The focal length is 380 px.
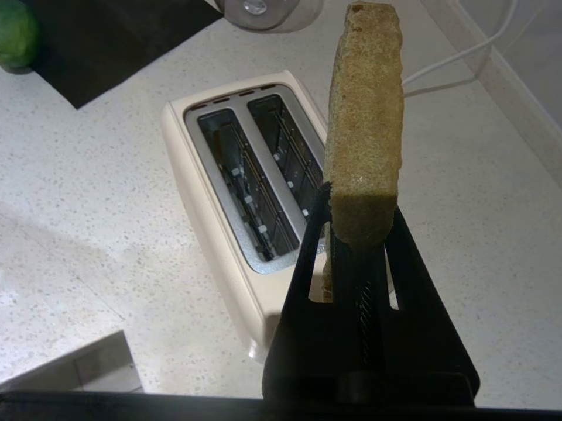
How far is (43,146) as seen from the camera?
45.7 centimetres

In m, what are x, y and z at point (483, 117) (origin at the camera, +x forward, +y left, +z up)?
(0.547, -0.310, 0.142)

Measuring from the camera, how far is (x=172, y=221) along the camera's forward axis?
43.8cm

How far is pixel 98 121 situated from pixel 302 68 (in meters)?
0.279

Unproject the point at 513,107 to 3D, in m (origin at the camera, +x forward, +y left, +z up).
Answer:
(0.541, -0.353, 0.157)

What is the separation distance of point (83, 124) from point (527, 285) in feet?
1.903

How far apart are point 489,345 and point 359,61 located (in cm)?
43.9

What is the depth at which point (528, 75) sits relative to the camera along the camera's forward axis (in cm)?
51.4

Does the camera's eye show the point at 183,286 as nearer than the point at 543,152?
Yes

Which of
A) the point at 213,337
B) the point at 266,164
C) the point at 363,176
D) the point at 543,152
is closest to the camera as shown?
the point at 363,176

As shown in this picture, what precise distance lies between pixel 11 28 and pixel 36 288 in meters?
0.292

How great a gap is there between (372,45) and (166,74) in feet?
1.577

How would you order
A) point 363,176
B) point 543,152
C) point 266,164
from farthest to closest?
point 543,152
point 266,164
point 363,176

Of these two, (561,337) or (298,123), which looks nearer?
(298,123)

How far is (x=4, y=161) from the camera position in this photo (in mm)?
446

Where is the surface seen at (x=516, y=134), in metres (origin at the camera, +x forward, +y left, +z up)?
(0.540, -0.358, 0.116)

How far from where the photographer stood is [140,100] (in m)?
0.495

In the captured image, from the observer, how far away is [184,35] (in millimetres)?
542

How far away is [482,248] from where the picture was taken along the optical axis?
1.512ft

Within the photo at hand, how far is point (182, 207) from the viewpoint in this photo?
446 mm

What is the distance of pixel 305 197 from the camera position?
290mm

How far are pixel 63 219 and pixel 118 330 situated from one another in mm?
136

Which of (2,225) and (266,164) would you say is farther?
(2,225)
